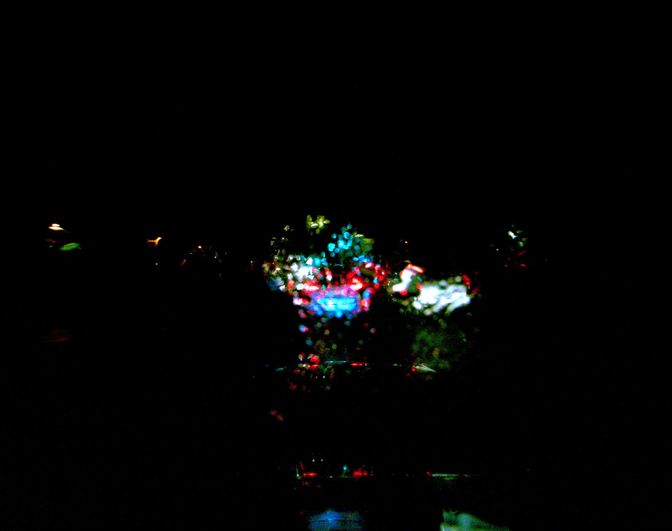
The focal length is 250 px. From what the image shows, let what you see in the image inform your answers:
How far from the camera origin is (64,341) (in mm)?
5445

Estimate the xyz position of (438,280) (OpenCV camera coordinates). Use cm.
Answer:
(268, 45, 692)

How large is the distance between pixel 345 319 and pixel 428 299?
8.12ft

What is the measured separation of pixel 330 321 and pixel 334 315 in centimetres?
16

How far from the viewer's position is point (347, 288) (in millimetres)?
6280

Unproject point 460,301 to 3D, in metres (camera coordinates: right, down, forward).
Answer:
(3.30, 1.03, 6.94)

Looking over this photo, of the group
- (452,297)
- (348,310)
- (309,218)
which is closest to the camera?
(348,310)

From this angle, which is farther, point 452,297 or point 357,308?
point 452,297

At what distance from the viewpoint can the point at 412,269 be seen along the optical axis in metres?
7.02

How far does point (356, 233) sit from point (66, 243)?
3634cm

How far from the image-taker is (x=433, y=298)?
691 cm

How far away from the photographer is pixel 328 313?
6172 millimetres

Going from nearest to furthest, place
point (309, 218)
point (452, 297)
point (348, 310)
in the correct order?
1. point (348, 310)
2. point (452, 297)
3. point (309, 218)

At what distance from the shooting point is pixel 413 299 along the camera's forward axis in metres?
6.96

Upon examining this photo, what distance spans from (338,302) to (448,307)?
10.1 ft

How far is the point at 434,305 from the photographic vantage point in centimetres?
690

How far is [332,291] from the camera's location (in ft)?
20.5

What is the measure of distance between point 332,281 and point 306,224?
1161cm

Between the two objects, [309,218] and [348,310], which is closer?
[348,310]

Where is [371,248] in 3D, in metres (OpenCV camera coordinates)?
(5.35, -2.65, 43.50)

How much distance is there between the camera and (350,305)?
6.19m

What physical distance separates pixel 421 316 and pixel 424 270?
125cm

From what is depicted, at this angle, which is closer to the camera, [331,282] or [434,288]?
[331,282]
